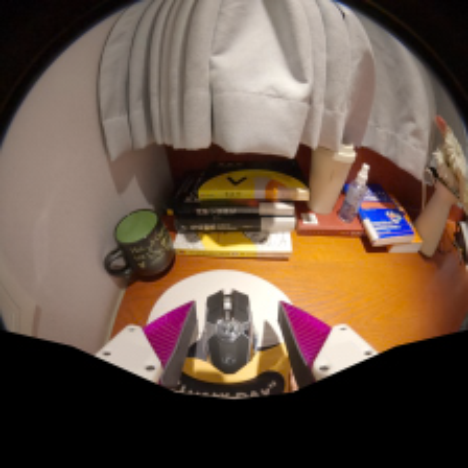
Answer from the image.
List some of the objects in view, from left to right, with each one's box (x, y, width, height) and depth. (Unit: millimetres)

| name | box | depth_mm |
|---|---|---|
| black mug | [104, 209, 72, 71] | 243 |
| book | [167, 171, 128, 44] | 342 |
| book | [173, 232, 119, 27] | 314 |
| book | [173, 215, 124, 17] | 331 |
| book | [196, 159, 113, 42] | 347 |
| book | [297, 194, 69, 42] | 354 |
| white tumbler | [307, 144, 48, 69] | 291 |
| clear spray bottle | [338, 163, 32, 61] | 292 |
| book | [357, 184, 59, 63] | 313 |

